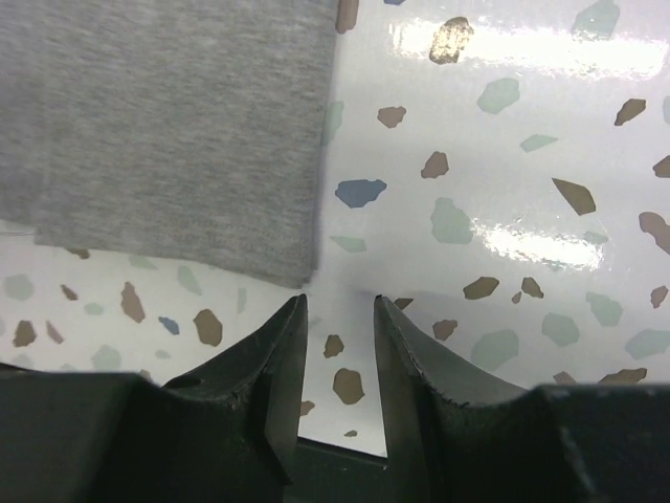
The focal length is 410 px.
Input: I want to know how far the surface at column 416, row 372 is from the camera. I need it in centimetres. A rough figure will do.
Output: That's 8 centimetres.
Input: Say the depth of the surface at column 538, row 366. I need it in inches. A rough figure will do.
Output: Depth: 7 inches.
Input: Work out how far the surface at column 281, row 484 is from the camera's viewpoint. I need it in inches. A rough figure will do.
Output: Its depth is about 4 inches.
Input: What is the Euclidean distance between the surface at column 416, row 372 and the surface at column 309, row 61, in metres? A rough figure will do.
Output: The distance is about 0.12 metres.
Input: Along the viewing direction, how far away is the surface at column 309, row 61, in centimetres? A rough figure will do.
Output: 15 centimetres.
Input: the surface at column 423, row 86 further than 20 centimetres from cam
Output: No.
